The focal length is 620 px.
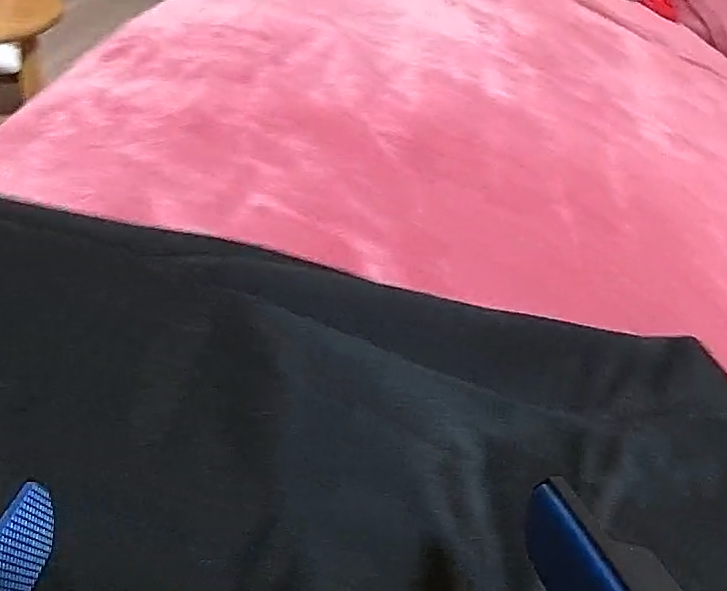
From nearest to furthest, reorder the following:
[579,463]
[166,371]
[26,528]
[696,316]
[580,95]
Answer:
[26,528] → [166,371] → [579,463] → [696,316] → [580,95]

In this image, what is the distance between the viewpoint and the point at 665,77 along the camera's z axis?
680mm

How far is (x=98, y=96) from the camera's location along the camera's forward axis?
26.3cm

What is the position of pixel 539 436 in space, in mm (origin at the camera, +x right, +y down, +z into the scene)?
(56, 43, 183)

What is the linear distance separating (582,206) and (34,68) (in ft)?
2.638

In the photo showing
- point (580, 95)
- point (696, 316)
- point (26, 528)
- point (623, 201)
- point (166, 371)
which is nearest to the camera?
point (26, 528)

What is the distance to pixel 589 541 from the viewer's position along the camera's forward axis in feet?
0.298

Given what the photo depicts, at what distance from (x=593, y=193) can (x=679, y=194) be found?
0.369 feet

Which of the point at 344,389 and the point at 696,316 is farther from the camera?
the point at 696,316

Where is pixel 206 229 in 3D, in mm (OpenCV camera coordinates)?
(-57, -25, 220)

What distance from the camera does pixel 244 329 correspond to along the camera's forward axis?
16.8 centimetres

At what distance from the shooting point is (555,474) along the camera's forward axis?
0.176 metres

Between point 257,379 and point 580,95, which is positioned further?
point 580,95

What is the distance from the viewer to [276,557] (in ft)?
0.426

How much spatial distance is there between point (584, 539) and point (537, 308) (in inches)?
6.66

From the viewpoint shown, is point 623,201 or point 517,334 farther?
point 623,201

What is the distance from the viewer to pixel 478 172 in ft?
1.017

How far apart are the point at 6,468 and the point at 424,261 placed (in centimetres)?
17.5

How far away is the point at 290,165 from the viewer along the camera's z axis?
0.263m

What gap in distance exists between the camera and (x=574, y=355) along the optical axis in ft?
0.691

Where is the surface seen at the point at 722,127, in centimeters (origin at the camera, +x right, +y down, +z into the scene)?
(44.1, -20.4, 63.8)

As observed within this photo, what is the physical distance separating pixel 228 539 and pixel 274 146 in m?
0.188

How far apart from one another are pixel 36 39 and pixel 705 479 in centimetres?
93.4
